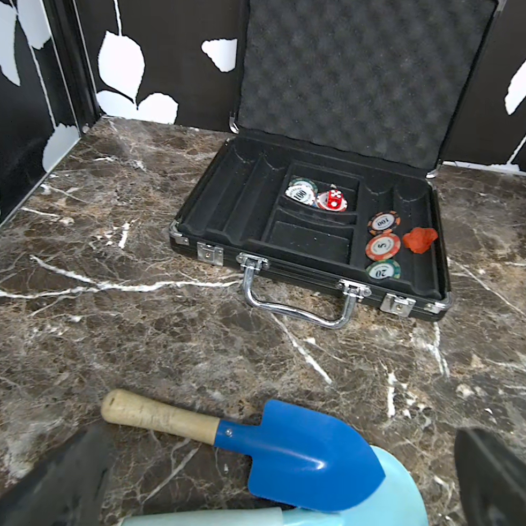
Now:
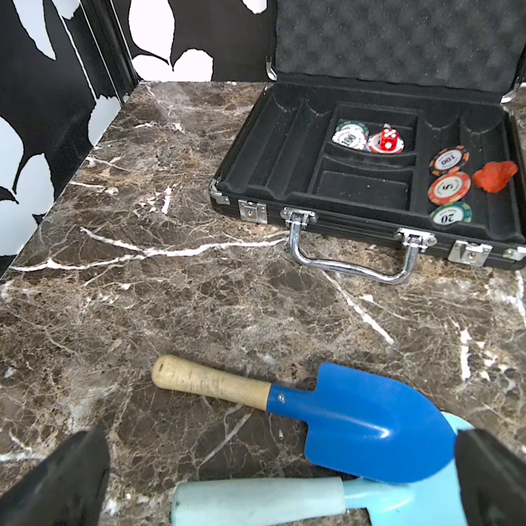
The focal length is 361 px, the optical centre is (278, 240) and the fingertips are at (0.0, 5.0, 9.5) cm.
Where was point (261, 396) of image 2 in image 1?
[209, 431]
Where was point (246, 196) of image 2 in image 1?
[205, 239]
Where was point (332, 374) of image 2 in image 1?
[276, 410]
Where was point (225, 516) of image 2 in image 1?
out of view
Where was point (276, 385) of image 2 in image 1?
[225, 420]
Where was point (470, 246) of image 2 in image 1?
[398, 299]
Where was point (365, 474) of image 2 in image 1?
[302, 504]
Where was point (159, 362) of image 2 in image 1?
[110, 396]
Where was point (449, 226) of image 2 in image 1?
[381, 280]
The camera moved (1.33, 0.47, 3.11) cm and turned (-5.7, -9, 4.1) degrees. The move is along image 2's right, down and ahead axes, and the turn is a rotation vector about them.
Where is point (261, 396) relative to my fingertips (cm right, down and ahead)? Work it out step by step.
In image 1: (209, 431)
Lens distortion: small
Without the rotation = (209, 431) rotated by (5.7, 9, -4.1) degrees = (280, 387)
Disparity in x = 280 - 261 = 19 px
Pixels from centre = 280 - 278 = 2 px
Depth = (focal length · move right - pixels from centre · move ahead) / disparity = (361 · 1.33 - 2 · 3.11) / 19 = (480.13 - 6.22) / 19 = 473.91 / 19 = 24.9 cm
Right of the camera ≈ -1.2 cm
Down from the camera ≈ 10.1 cm
From the fingertips = (right, down, depth) - fingertips = (-1.2, 10.1, 24.9) - (0.0, 5.0, 9.5) = (-1.2, 5.1, 15.4) cm
Would the fingertips close on that exact spot? no
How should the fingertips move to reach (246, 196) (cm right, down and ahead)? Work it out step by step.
In image 1: (205, 239)
Lens distortion: small
Without the rotation = (205, 239) rotated by (5.7, 9, -4.1) degrees = (261, 206)
Disparity in x = 261 - 246 = 15 px
Pixels from centre = 261 - 278 = -17 px
Depth = (focal length · move right - pixels from centre · move ahead) / disparity = (361 · 1.33 - (-17) · 3.11) / 15 = (480.13 - (-52.87)) / 15 = 533 / 15 = 35.5 cm
Right of the camera ≈ -3.2 cm
Down from the camera ≈ -4.0 cm
From the fingertips = (right, down, depth) - fingertips = (-3.2, -4.0, 35.5) - (0.0, 5.0, 9.5) = (-3.2, -9.0, 26.0) cm
Would the fingertips close on that exact spot? no
